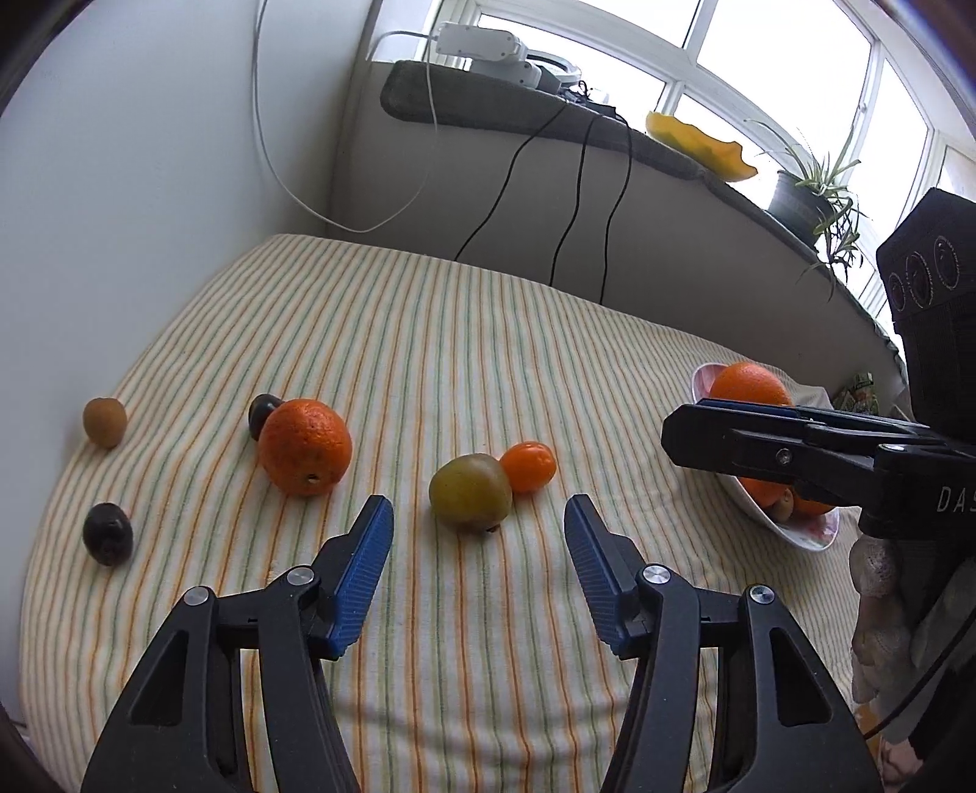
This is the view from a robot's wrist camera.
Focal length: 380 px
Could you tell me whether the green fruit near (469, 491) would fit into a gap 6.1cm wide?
Yep.
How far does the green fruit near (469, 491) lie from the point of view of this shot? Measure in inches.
5.6
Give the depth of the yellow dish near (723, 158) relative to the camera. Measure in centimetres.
35.8
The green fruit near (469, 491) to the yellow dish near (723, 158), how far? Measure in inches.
21.9
